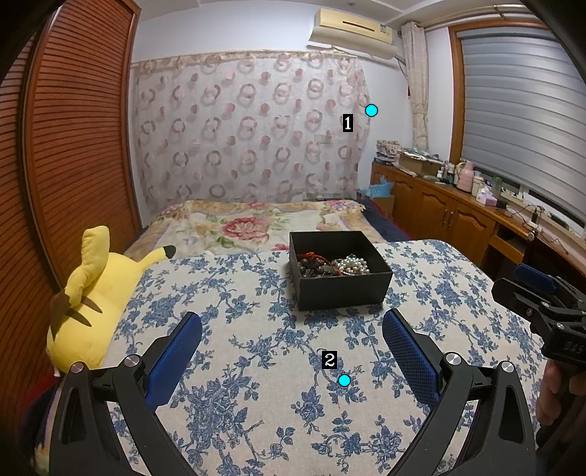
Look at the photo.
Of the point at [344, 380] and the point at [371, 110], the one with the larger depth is the point at [371, 110].
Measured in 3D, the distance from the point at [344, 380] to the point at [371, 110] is 2.449 metres.
